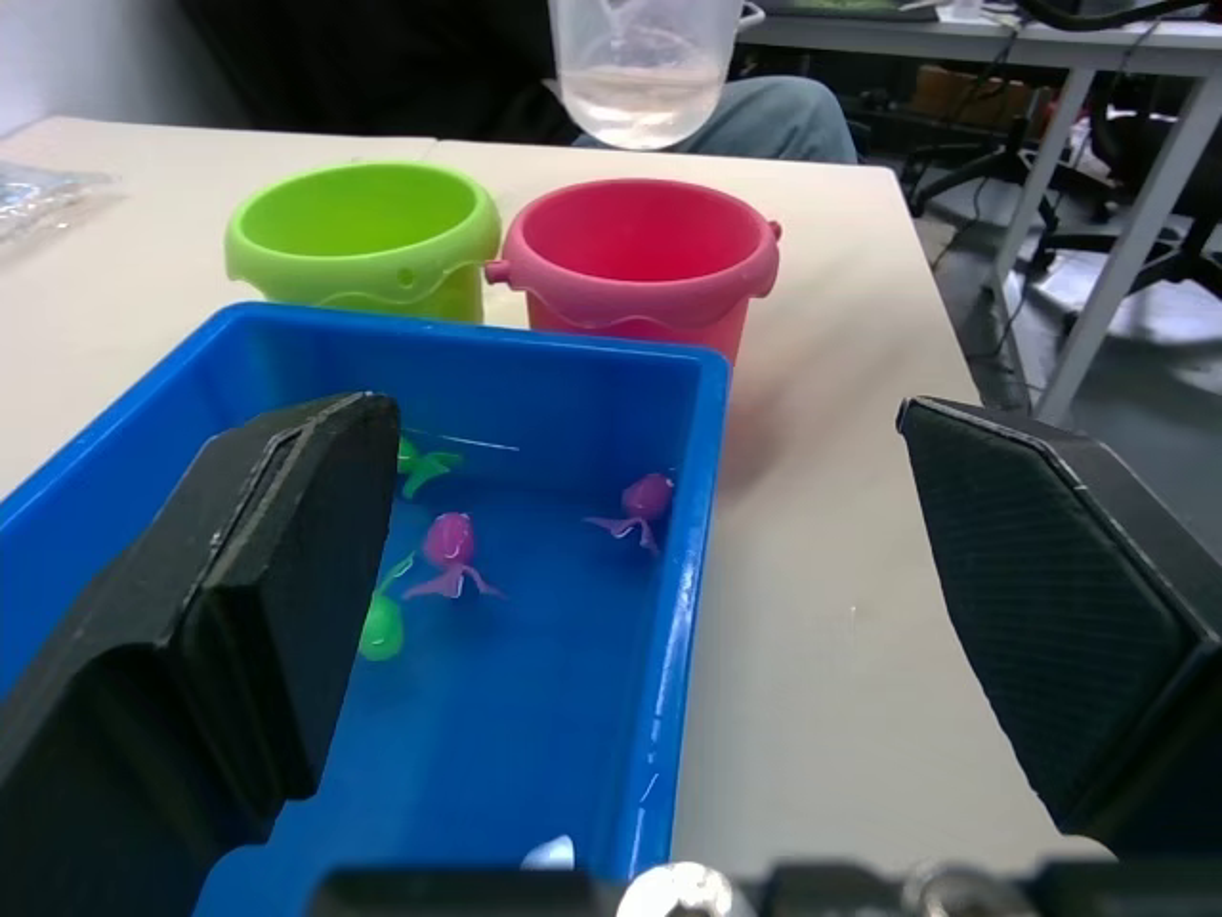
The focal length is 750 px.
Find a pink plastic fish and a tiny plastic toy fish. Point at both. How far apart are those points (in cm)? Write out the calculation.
Pink plastic fish: at (646, 497), depth ≈ 27.3 cm
Tiny plastic toy fish: at (417, 467), depth ≈ 29.8 cm
Gap in the image plane ≈ 9.0 cm
Depth gap = 29.8 − 27.3 = 2.5 cm
Total distance = √(gap in the image plane² + depth gap²) = √(9.0² + 2.5²) = 9.3 cm
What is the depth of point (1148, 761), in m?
0.06
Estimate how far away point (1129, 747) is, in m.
0.06
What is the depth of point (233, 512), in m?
0.06
